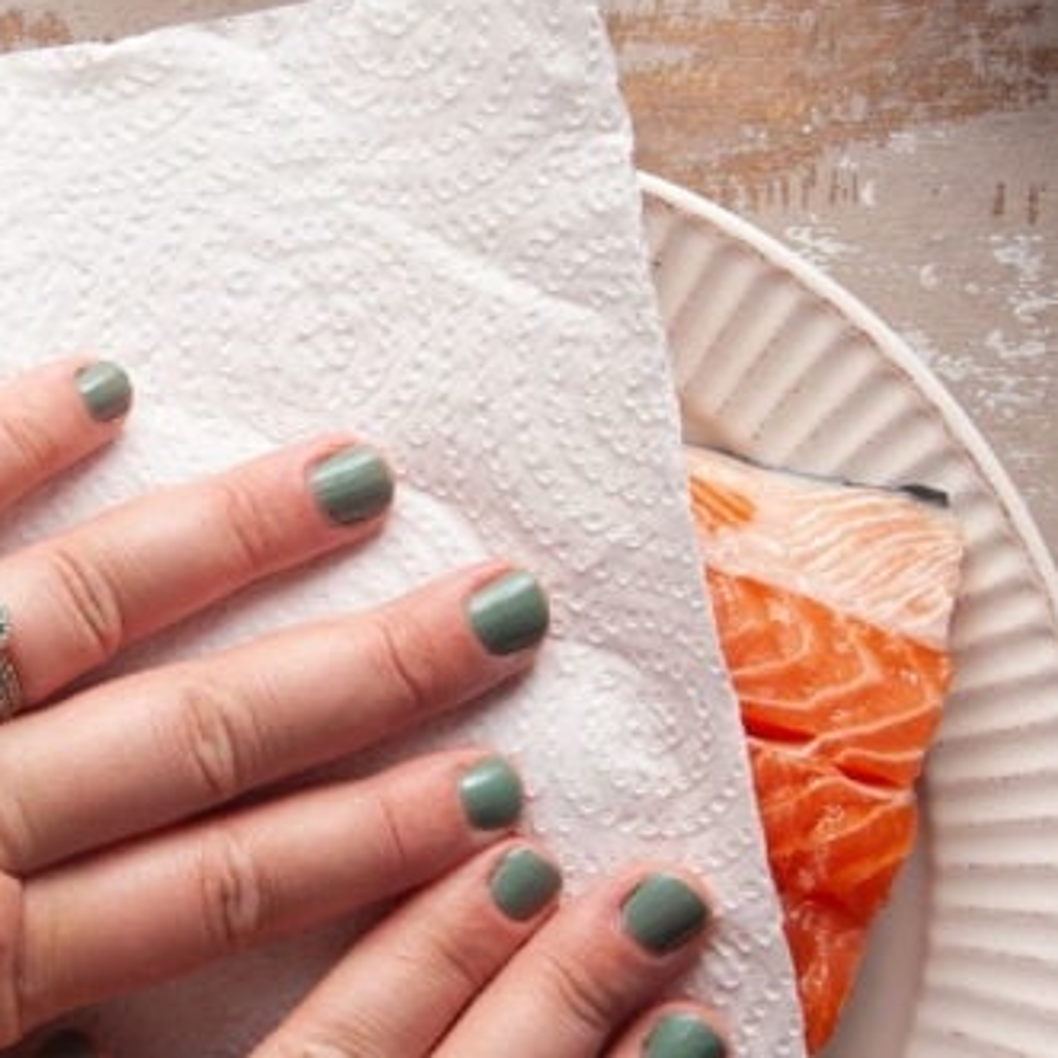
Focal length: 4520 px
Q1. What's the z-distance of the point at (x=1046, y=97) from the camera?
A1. About 78.4 centimeters

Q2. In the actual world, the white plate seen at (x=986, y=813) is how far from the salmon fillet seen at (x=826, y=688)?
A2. About 4.3 centimeters

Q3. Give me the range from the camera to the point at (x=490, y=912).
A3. About 70.2 centimeters

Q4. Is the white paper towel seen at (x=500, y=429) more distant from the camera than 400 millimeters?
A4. Yes

